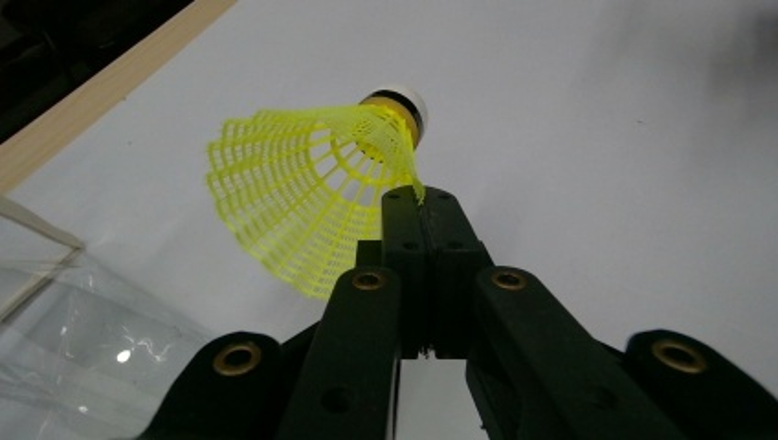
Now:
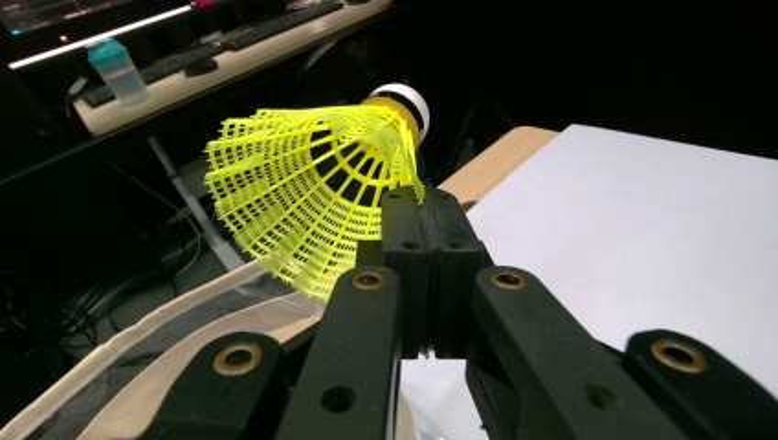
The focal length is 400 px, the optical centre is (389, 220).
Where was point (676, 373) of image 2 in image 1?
on the gripper
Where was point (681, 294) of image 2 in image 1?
[466, 68]
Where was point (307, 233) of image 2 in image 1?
moved
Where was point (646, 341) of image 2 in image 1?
on the gripper
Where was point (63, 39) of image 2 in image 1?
out of view
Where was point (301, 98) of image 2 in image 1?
out of view
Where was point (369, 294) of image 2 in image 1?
on the gripper
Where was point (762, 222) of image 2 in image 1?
out of view
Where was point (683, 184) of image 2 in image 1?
out of view
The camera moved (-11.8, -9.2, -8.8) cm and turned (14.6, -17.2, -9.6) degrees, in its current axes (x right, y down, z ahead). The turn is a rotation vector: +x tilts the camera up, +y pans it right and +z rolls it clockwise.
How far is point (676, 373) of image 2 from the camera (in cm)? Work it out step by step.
Same point in image 1: it moves with the camera, so can't triangulate
Depth by eye ≈ 5.5 cm
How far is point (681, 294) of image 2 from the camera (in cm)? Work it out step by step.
Same point in image 1: (466, 68)
Lens distortion: small
With the camera's turn undone = (466, 68) rotated by (-14.6, 17.2, 9.6) degrees = (612, 192)
Shift in y = 192 − 294 = -102 px
Pixels from centre = 192 − 220 = -28 px
Depth = (focal length × move down − pixels from centre × move ahead) ÷ shift = (400 × (-9.2) − (-28) × (-8.8)) ÷ (-102) = (-3680 − 246.4) ÷ (-102) = -3926.4 ÷ (-102) = 38.5 cm
